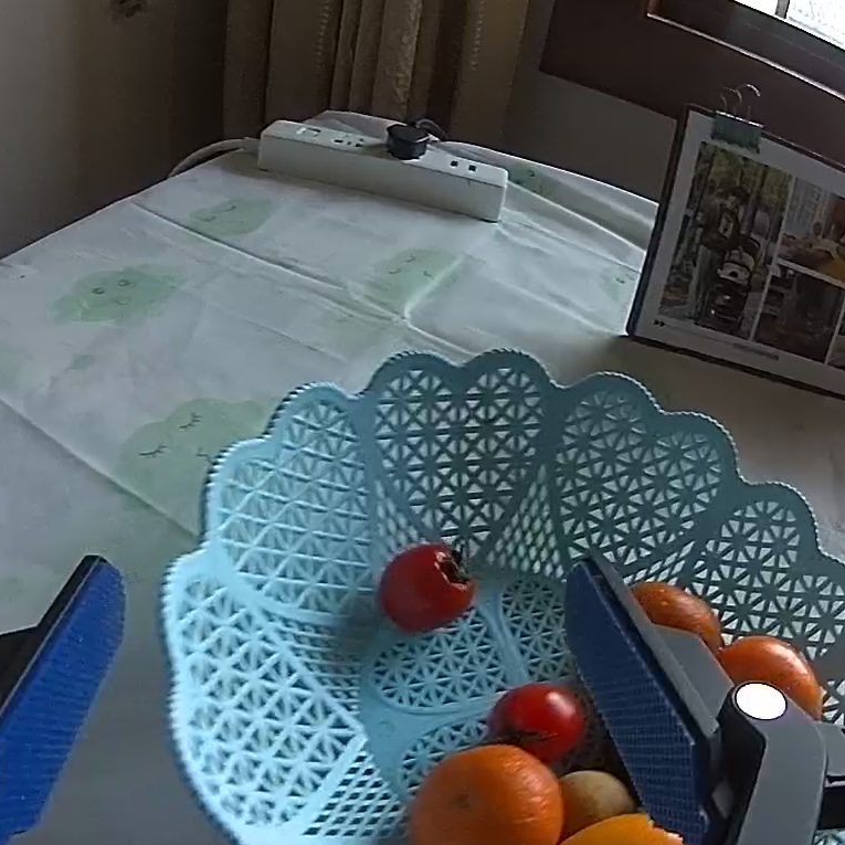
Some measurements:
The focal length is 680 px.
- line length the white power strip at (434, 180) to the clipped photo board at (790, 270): 0.254 m
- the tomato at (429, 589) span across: 0.028 m
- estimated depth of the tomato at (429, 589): 0.192 m
